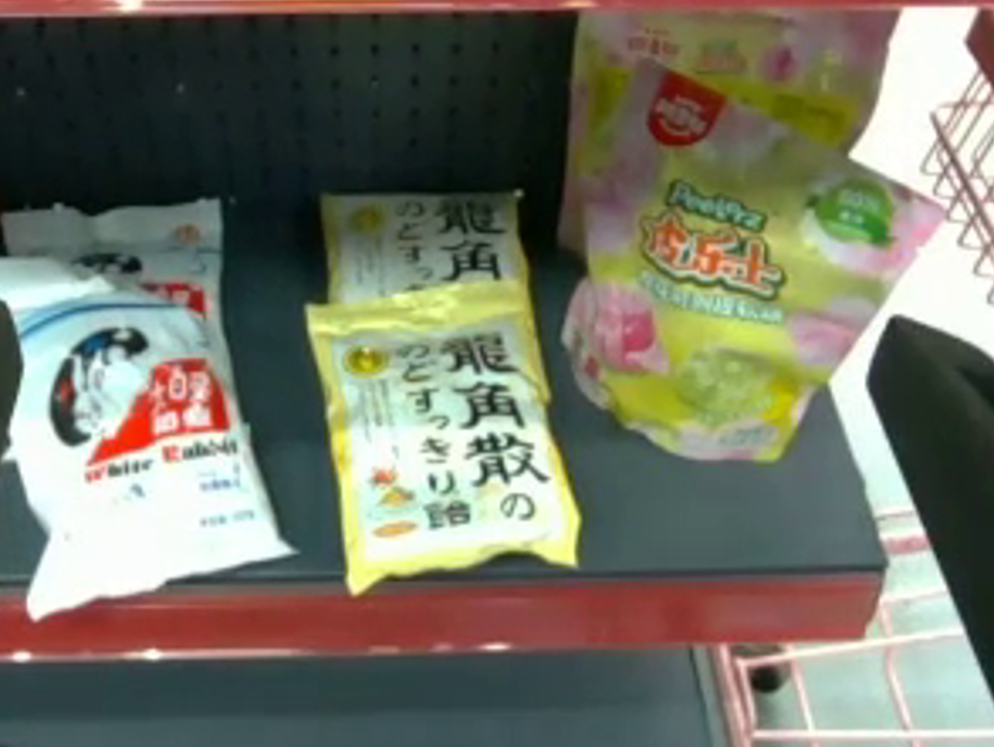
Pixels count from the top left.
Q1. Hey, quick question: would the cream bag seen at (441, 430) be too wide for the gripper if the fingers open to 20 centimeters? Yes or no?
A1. No.

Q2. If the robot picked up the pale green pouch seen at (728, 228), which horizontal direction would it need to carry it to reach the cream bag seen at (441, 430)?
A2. Left.

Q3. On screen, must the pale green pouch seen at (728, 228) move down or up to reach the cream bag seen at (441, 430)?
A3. Down.

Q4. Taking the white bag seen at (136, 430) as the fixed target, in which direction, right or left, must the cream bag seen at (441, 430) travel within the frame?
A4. Left.

